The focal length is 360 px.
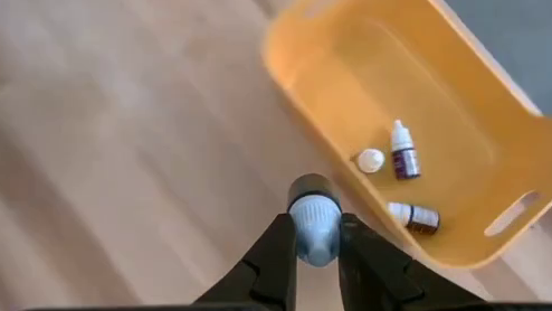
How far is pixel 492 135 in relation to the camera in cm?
30.1

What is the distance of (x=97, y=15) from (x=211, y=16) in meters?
0.10

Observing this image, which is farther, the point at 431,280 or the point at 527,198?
the point at 527,198

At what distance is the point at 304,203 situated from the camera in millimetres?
111

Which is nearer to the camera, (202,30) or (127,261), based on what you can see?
(127,261)

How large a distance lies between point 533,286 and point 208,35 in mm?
346

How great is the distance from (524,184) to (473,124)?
70mm

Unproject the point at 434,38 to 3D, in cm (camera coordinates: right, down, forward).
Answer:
(12.4, -9.2, 28.2)

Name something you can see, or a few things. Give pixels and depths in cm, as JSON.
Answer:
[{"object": "yellow bin", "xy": [424, 110], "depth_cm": 30.6}]

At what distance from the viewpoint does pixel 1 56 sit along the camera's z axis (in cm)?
31.0

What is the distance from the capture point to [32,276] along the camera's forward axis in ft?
0.92

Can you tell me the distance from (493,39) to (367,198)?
127.4 cm

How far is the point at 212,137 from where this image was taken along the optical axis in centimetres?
30.3

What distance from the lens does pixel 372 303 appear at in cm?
6.8

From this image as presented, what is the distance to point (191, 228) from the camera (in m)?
0.29

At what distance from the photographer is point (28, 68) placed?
0.31 meters

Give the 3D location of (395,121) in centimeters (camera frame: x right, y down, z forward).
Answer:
(10.1, -2.9, 30.5)

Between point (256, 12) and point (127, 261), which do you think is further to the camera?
point (256, 12)
